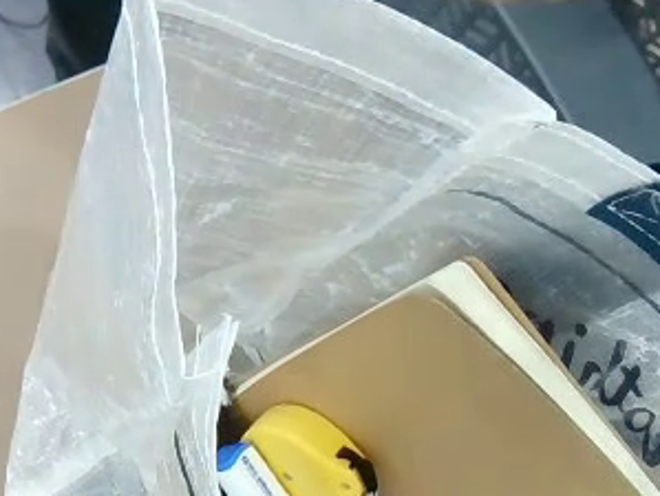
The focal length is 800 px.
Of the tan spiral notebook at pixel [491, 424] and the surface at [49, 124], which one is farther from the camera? surface at [49, 124]
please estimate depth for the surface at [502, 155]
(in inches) 7.3
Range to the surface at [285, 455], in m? 0.296
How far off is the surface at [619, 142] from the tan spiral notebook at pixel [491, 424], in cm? 33.0
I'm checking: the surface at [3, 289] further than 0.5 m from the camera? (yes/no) no
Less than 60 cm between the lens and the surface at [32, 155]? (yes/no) yes
